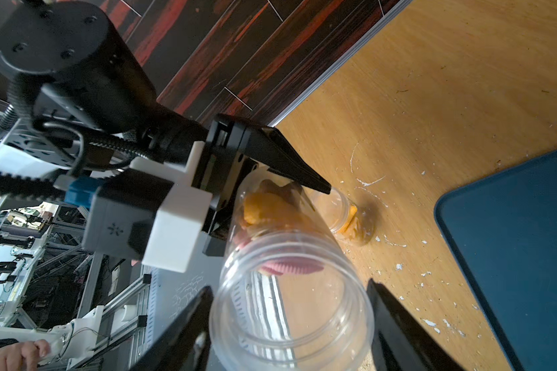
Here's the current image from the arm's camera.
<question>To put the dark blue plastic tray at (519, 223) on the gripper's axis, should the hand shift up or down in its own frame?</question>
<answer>Shift down.</answer>
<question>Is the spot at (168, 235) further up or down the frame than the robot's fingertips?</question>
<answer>The spot at (168, 235) is further up in the frame.</answer>
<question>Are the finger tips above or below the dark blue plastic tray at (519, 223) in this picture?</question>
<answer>The finger tips appear below the dark blue plastic tray at (519, 223) in the picture.</answer>
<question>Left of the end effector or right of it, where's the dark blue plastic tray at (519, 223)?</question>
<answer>Right.</answer>
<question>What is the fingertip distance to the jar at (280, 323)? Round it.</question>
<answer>About 1 cm straight-line.</answer>
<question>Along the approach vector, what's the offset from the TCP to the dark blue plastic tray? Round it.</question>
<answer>Still 17 cm.</answer>
